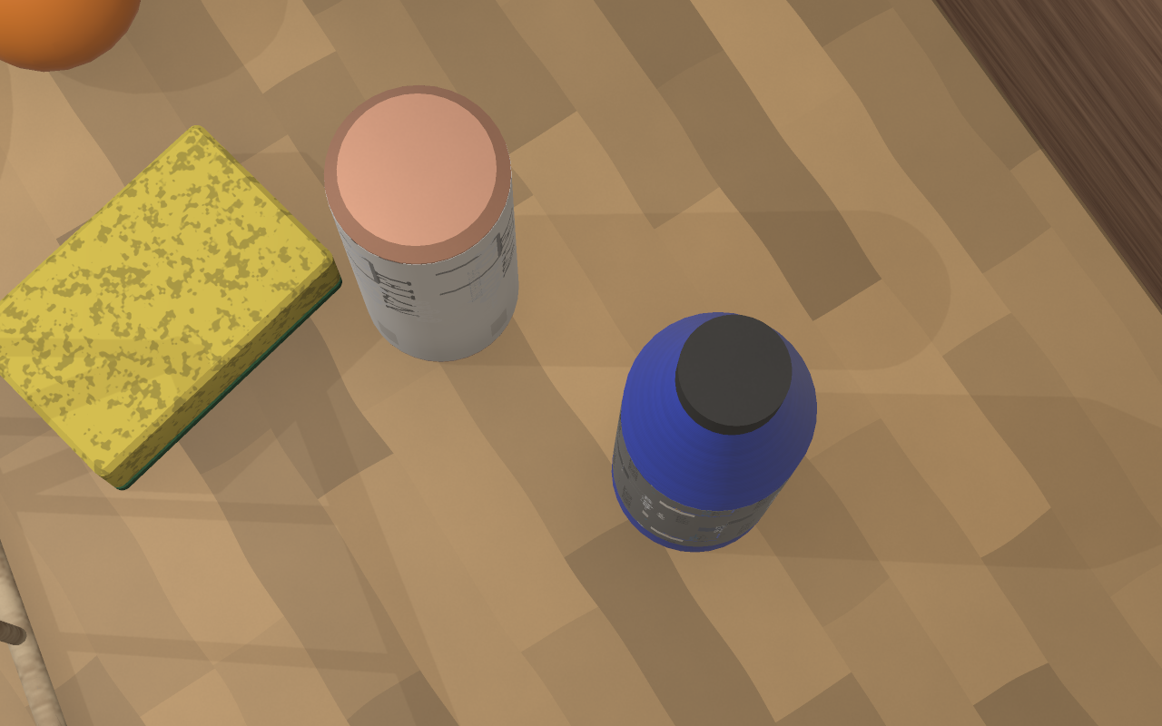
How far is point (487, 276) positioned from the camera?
0.604 meters

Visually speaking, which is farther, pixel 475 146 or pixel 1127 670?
pixel 1127 670

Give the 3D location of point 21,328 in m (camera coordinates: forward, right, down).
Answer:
(0.655, -0.183, -0.011)

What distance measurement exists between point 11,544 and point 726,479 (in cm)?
26.1

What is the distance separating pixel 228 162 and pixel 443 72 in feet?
0.292

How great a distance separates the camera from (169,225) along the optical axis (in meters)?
0.663

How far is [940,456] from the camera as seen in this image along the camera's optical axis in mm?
683

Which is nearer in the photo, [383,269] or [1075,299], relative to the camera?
[383,269]

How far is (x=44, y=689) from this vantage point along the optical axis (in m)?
0.652

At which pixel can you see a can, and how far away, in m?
(427, 220), 0.559 m

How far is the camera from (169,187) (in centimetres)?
66.6

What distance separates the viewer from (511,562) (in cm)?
67.3

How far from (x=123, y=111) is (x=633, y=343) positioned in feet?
0.650

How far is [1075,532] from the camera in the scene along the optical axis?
2.224 ft

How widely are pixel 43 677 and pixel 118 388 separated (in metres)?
0.098

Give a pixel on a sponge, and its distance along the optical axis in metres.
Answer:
(160, 307), 0.657 metres

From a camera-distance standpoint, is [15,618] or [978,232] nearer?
[15,618]

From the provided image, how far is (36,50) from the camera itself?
2.191ft

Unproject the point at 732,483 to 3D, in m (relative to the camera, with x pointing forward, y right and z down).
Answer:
(0.558, 0.042, 0.034)
